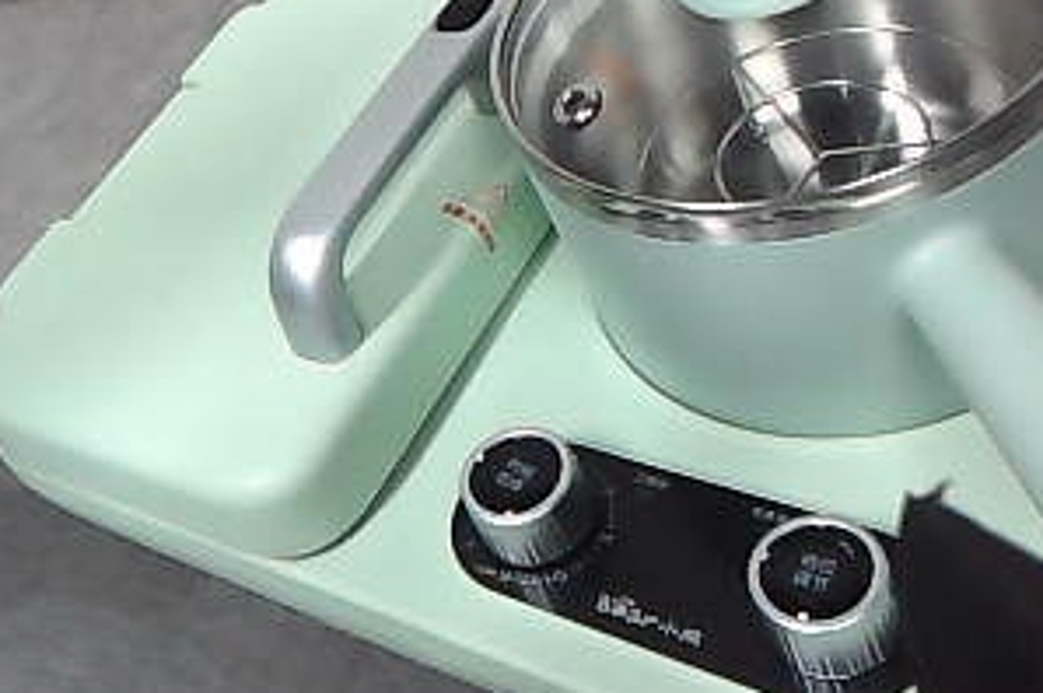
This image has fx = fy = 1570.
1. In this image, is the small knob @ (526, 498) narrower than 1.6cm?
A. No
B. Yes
A. No
